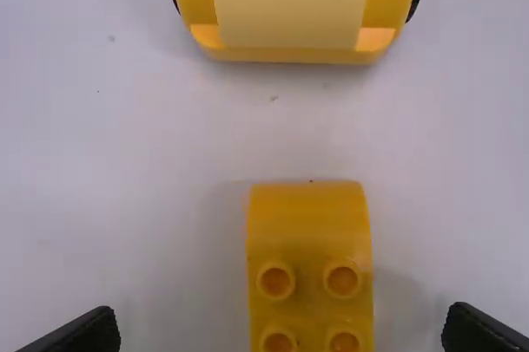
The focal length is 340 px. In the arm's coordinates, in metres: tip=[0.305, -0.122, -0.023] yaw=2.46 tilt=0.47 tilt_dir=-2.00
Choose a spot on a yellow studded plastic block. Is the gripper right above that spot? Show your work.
Yellow studded plastic block: pixel (308, 244)
Going straight down, the gripper lands at: (281, 323)
Offset right in the image ≈ 0.008 m
Offset up in the image ≈ 0.025 m
Image right, in the arm's axes = (cos(yaw), sin(yaw)) = (cos(2.46), sin(2.46)) = (-0.777, 0.630)
Image up, in the arm's axes = (-sin(yaw), cos(yaw)) = (-0.630, -0.777)
Move = offset right * image right + offset up * image up = 0.008 * (-0.777, 0.630) + 0.025 * (-0.630, -0.777) = (-0.022, -0.014) m
New position = tip + move = (0.305, -0.122) + (-0.022, -0.014) = (0.283, -0.136) m
Distance to move = sqrt((-0.022)^2 + (-0.014)^2) = 0.026 m
Lined up (within 0.02 m)? 0.026 >= 0.02, so no
